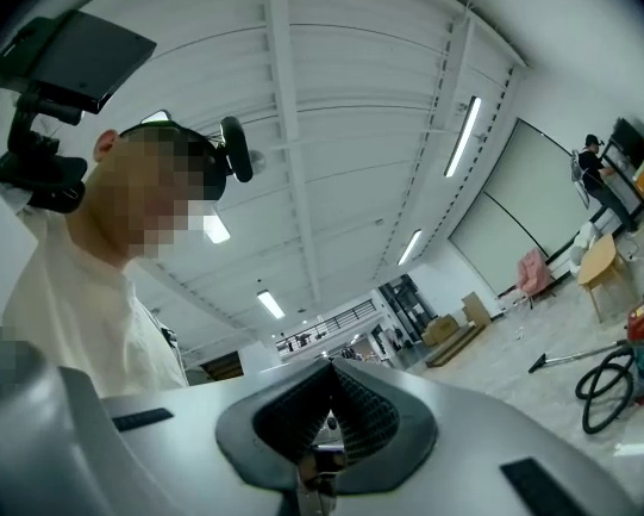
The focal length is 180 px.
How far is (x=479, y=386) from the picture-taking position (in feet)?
4.778

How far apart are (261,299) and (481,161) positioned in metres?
5.116

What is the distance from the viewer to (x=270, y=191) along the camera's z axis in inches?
72.43

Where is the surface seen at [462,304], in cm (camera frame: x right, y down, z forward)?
(422.9, 134.7, 444.0)

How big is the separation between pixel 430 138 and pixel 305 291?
11.445 ft

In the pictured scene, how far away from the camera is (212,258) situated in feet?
7.019

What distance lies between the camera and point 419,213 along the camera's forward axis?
3.491 m

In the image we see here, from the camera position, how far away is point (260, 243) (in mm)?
2323

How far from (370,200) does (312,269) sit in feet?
4.760

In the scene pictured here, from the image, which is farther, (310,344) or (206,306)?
(310,344)

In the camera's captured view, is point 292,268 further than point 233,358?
No

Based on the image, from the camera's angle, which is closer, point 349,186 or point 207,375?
point 349,186

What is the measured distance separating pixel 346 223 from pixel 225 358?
4917 millimetres

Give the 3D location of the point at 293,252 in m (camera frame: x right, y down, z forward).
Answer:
(-0.435, -0.092, 2.723)

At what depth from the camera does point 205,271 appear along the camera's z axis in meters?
2.242

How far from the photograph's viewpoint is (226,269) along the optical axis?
2410 millimetres

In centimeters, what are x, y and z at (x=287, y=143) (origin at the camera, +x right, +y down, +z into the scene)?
(-28.8, -94.6, 135.7)

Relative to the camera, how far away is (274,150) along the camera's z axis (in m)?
1.385

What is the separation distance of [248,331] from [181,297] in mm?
2340

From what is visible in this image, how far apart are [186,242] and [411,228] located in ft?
13.560

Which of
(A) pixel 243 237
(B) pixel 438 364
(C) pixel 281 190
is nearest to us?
(C) pixel 281 190

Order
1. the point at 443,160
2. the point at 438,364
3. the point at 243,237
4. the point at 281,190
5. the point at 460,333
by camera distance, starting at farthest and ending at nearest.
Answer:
the point at 460,333 > the point at 438,364 > the point at 443,160 > the point at 243,237 > the point at 281,190

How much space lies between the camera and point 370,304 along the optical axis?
17.010ft
